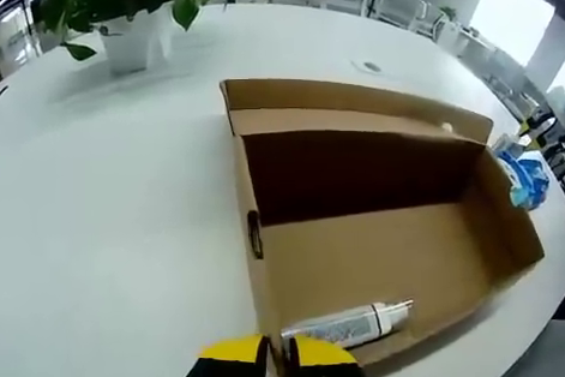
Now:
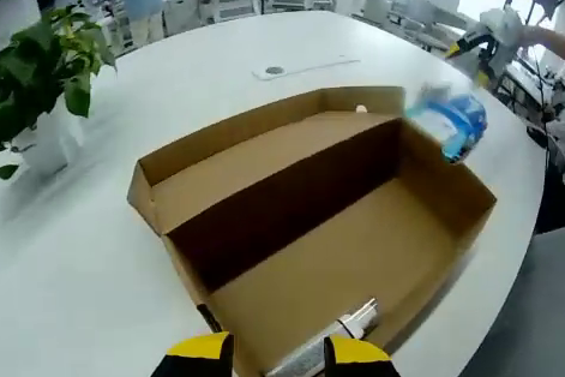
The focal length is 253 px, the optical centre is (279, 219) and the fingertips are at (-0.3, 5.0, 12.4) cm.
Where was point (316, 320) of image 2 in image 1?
[352, 296]
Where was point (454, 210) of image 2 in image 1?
[500, 253]
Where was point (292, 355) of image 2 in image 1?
[313, 323]
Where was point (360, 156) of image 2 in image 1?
[437, 163]
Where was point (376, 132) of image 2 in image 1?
[457, 148]
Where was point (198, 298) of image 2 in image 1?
[251, 204]
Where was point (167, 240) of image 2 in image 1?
[240, 143]
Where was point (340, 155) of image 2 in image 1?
[423, 150]
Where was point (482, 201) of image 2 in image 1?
[531, 252]
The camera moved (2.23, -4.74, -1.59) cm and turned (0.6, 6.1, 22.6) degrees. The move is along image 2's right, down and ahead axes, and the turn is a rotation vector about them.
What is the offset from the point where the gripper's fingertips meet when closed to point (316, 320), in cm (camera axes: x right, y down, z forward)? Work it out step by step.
Match in image 1: (352, 296)
Lens distortion: too large to triangulate
Depth ≈ 22.6 cm
Right of the camera ≈ 3.6 cm
Down from the camera ≈ 9.6 cm
From the fingertips = (right, down, depth) - fingertips = (3.6, 9.6, 22.6) - (-0.3, 5.0, 12.4) = (3.9, 4.6, 10.2) cm
Would the fingertips close on that exact spot? no
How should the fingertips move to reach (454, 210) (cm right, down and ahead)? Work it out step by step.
Match in image 1: (500, 253)
Lens distortion: too large to triangulate
Depth ≈ 25.9 cm
Right of the camera ≈ 21.7 cm
Down from the camera ≈ -1.1 cm
From the fingertips = (right, down, depth) - fingertips = (21.7, -1.1, 25.9) - (-0.3, 5.0, 12.4) = (22.0, -6.1, 13.5) cm
Would the fingertips close on that exact spot? no
